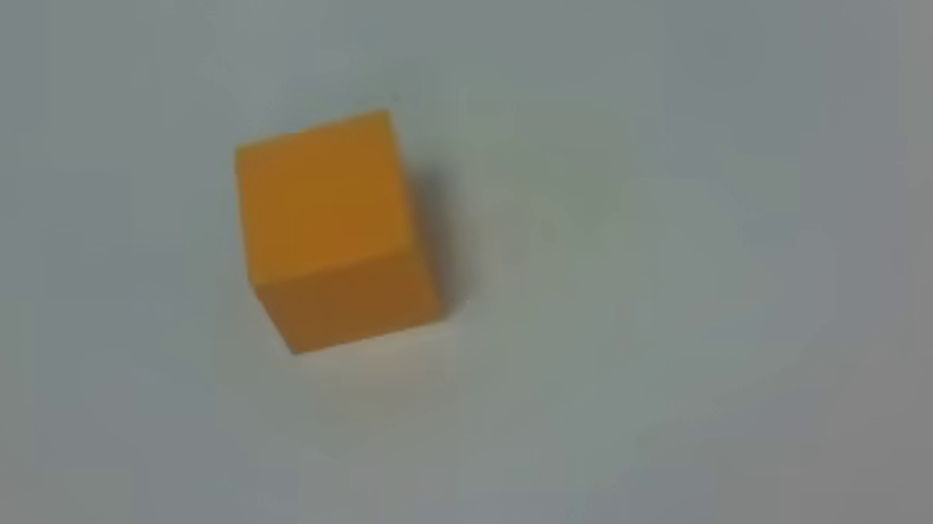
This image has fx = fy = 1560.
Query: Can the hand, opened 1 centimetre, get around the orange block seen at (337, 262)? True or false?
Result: False
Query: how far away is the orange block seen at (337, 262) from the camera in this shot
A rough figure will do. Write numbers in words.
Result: Thirty-two centimetres
